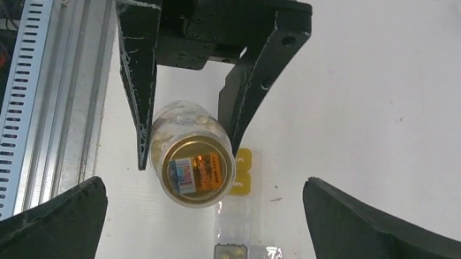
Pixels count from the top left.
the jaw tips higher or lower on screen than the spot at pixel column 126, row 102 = lower
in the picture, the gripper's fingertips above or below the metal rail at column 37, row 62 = below
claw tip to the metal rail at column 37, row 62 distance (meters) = 0.399
